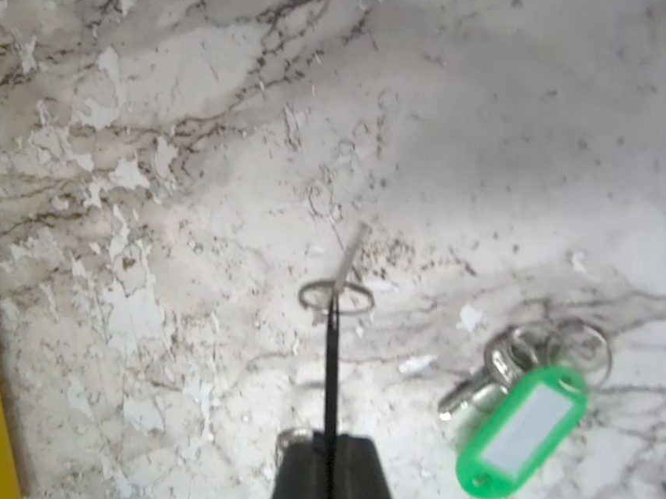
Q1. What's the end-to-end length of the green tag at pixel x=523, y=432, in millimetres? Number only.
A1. 49

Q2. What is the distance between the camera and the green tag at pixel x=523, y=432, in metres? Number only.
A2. 0.157

